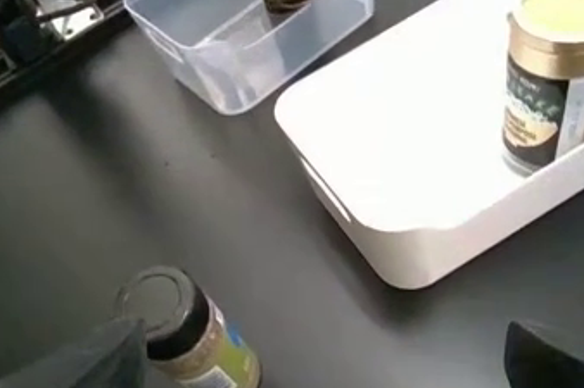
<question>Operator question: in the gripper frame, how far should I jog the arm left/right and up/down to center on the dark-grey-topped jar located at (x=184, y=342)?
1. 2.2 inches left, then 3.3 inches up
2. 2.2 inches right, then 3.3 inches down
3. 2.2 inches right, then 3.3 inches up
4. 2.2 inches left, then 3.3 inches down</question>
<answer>4.</answer>
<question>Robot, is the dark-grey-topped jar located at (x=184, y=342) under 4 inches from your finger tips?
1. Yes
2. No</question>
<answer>2.</answer>
